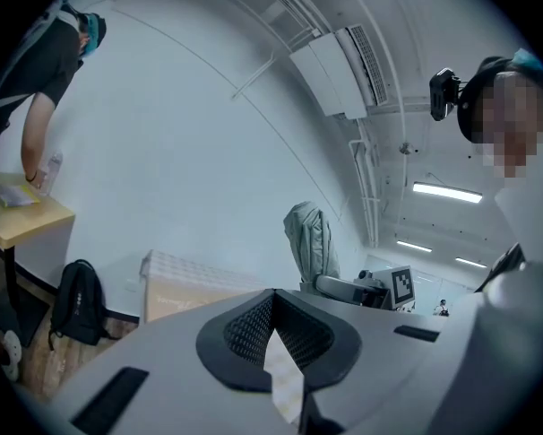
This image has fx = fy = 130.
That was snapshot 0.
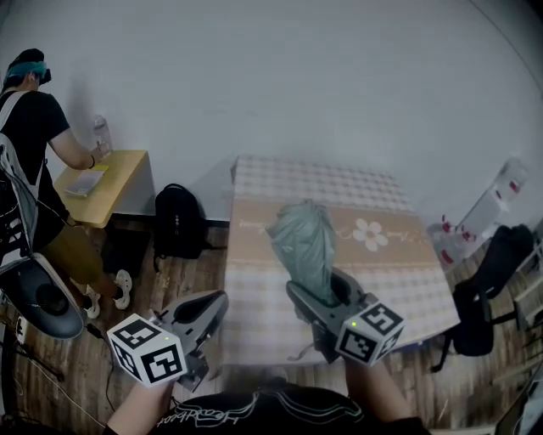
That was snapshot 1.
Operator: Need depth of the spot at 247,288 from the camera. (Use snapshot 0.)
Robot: 35.6 inches.
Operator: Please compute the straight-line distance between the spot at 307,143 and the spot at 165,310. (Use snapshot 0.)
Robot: 75.8 inches.
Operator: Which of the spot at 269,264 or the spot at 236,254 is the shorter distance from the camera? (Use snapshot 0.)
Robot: The spot at 236,254.
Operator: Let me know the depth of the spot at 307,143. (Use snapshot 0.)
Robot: 60.9 inches.
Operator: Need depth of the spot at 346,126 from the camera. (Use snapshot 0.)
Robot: 72.7 inches.
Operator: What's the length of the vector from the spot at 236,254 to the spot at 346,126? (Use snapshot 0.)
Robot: 99.4 inches.
